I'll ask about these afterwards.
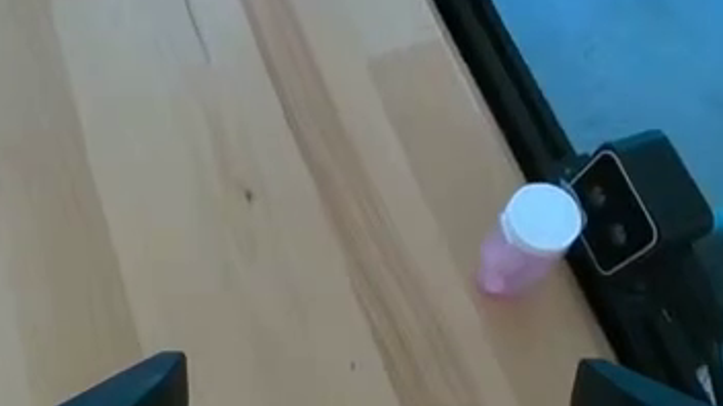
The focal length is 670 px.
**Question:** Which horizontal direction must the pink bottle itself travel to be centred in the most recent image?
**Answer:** left

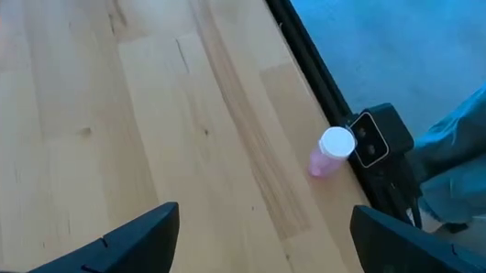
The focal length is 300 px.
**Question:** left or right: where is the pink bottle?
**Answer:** right

